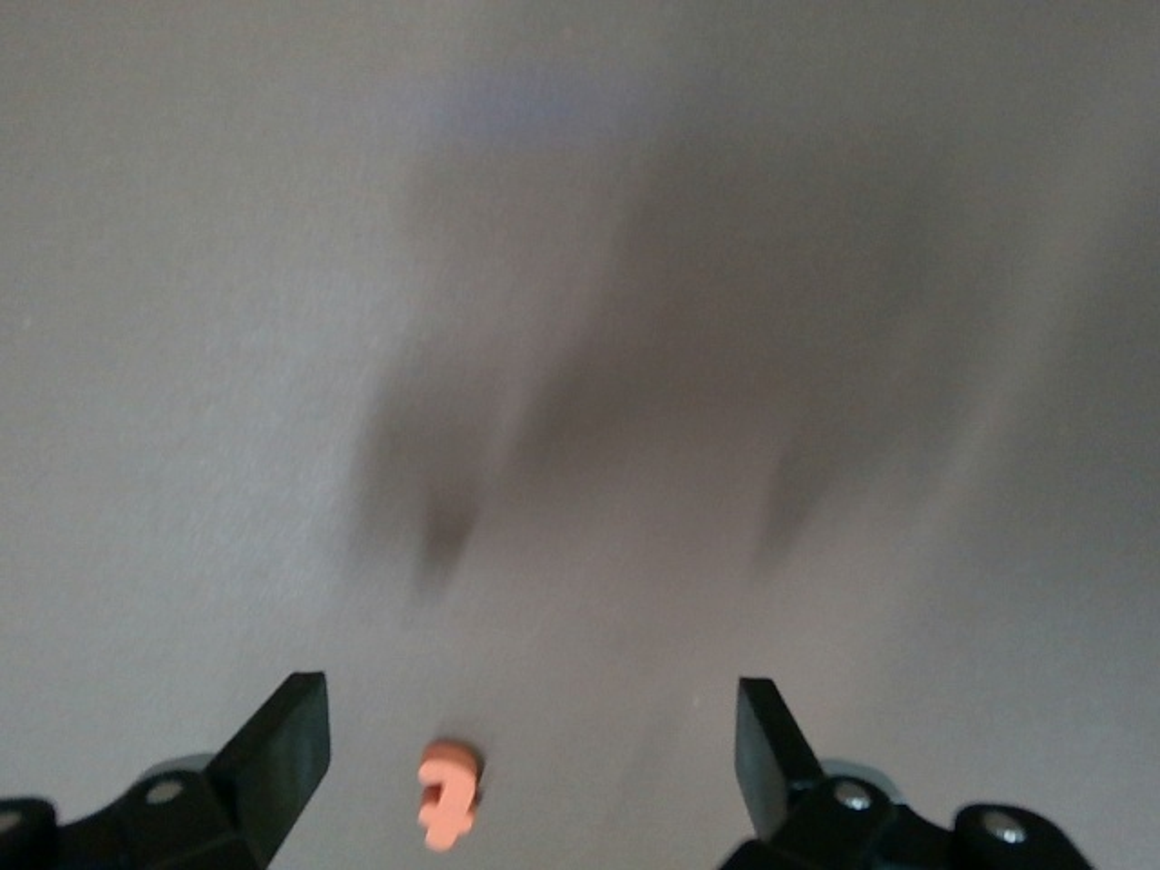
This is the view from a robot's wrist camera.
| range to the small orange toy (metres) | 0.203 |
